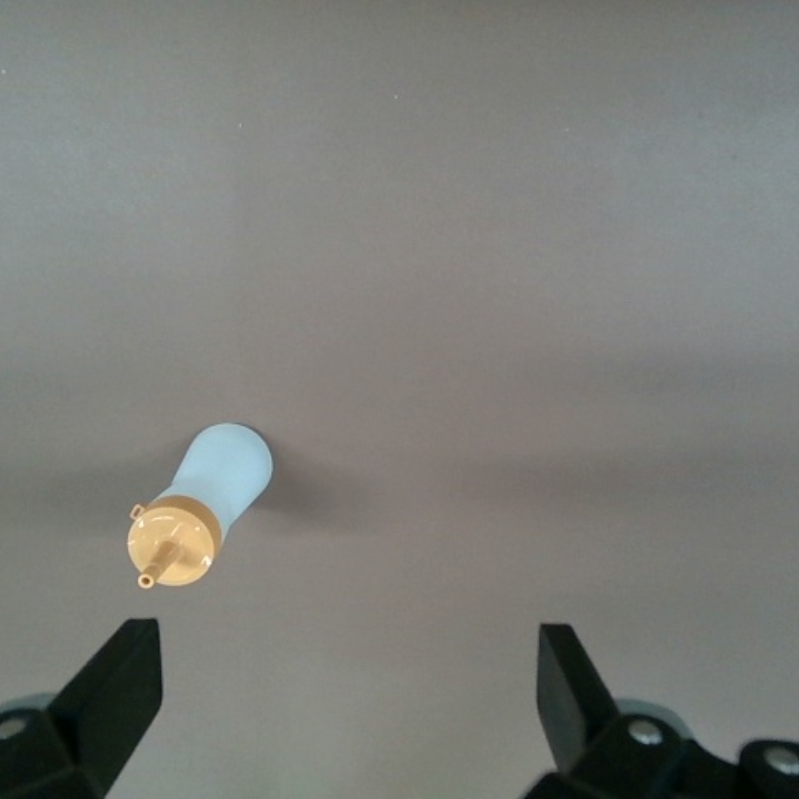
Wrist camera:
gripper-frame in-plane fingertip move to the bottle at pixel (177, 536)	left 12 centimeters and down 5 centimeters
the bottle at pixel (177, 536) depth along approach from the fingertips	22 centimeters
